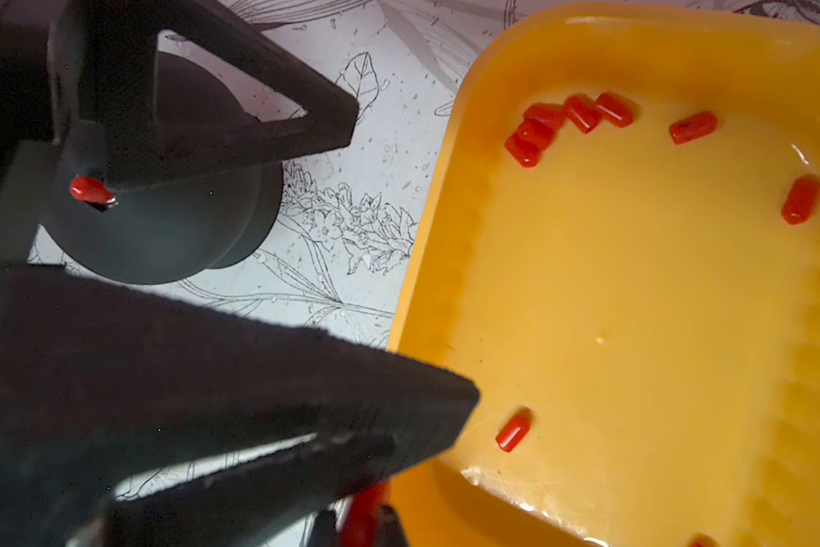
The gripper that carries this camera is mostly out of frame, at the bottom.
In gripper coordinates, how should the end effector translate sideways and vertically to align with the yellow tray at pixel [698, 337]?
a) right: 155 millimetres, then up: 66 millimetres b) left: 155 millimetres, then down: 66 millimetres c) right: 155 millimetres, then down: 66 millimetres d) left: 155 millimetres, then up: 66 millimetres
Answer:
c) right: 155 millimetres, then down: 66 millimetres
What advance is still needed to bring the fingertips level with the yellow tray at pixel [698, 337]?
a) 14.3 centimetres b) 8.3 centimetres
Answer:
a) 14.3 centimetres
